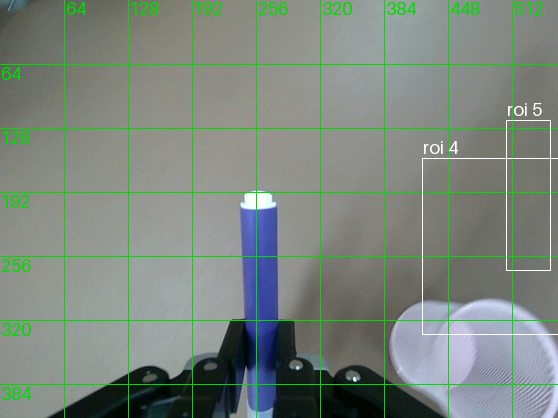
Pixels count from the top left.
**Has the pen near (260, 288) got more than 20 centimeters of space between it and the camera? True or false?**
false

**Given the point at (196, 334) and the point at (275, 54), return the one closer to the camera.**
the point at (196, 334)

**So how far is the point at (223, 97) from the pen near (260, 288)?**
~28 centimeters

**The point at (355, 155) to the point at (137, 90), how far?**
~25 centimeters

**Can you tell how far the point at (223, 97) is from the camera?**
~37 centimeters

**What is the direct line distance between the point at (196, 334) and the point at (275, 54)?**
~31 centimeters

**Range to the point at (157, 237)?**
~33 centimeters

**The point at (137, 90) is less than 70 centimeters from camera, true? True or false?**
true

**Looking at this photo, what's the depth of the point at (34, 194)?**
~34 centimeters

